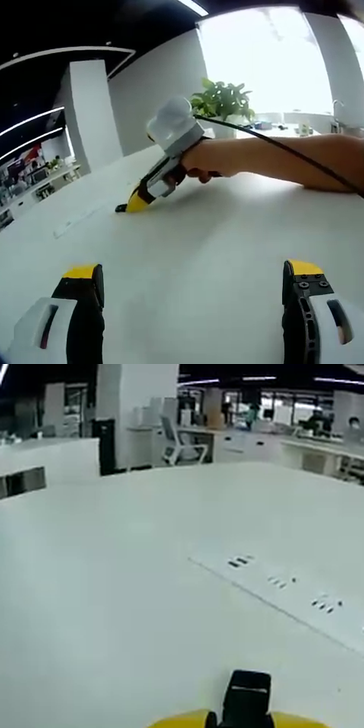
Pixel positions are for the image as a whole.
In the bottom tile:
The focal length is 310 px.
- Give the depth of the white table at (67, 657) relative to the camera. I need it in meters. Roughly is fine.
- 0.15 m
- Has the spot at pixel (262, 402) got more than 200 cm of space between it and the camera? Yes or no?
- Yes
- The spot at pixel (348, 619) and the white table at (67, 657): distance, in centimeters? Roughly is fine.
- 18 cm
